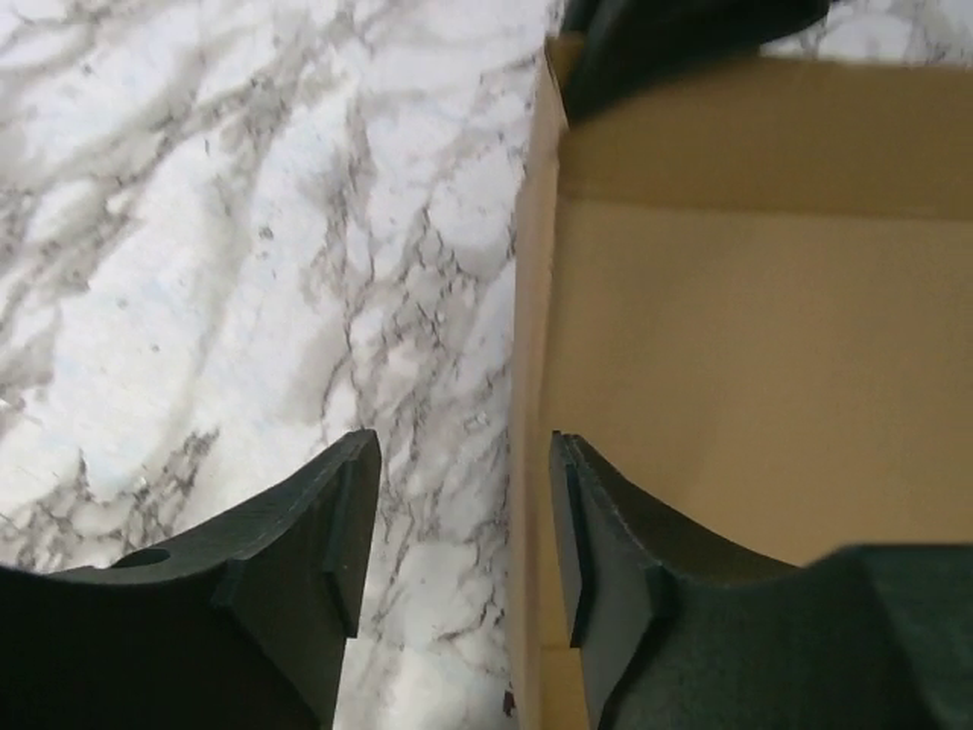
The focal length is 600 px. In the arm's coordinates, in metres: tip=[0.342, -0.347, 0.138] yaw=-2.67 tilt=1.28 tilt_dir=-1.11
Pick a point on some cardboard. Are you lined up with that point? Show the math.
Cardboard: at (745, 244)
Spot straight below the gripper: (462, 523)
Offset right in the picture ≈ 0.122 m
Offset up in the picture ≈ 0.114 m
Picture right, in the arm's axes = (cos(yaw), sin(yaw)) = (cos(-2.67), sin(-2.67)) = (-0.891, -0.454)
Picture up, in the arm's axes = (-sin(yaw), cos(yaw)) = (0.454, -0.891)
Move = offset right · picture right + offset up · picture up = 0.122 · (-0.891, -0.454) + 0.114 · (0.454, -0.891) = (-0.057, -0.157) m
Goal = tip + move = (0.342, -0.347) + (-0.057, -0.157) = (0.285, -0.504) m
Length of the move = √((-0.057)² + (-0.157)²) = 0.167 m
Lined up (within 0.02 m)? 0.167 ≥ 0.02, so no
